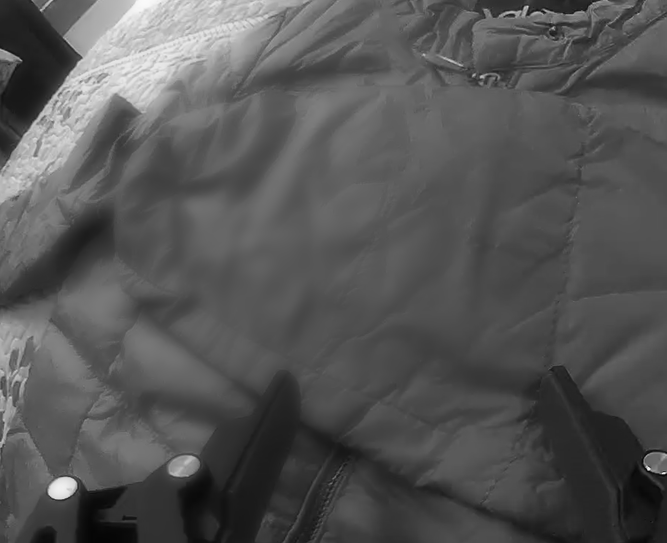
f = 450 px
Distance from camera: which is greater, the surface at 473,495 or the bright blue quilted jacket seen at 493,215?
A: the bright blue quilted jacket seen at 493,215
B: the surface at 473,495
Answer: A
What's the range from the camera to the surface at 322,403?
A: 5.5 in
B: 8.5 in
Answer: A
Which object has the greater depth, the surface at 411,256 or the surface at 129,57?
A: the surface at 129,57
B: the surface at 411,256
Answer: A
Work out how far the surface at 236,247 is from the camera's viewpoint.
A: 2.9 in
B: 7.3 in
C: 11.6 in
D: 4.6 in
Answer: B
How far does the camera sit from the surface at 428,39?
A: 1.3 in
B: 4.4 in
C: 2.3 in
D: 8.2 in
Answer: D
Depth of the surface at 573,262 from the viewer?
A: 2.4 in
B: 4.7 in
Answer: B
